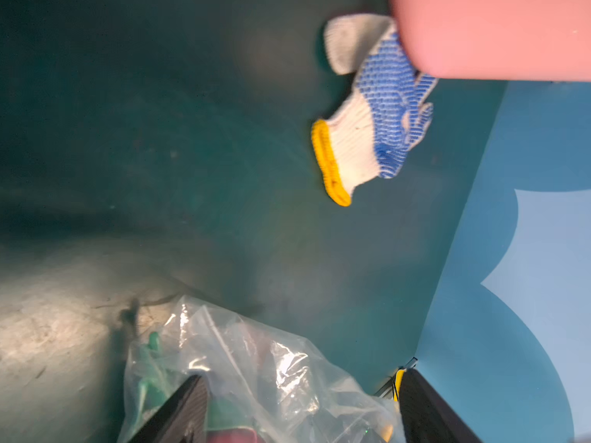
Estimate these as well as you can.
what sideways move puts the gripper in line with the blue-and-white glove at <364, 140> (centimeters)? 4.8 centimeters to the right, more or less.
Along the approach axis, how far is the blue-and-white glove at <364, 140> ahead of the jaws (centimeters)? About 14.3 centimeters, forward only.
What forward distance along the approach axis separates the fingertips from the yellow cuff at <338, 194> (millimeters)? Looks like 137 millimeters.
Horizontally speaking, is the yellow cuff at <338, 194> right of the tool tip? yes
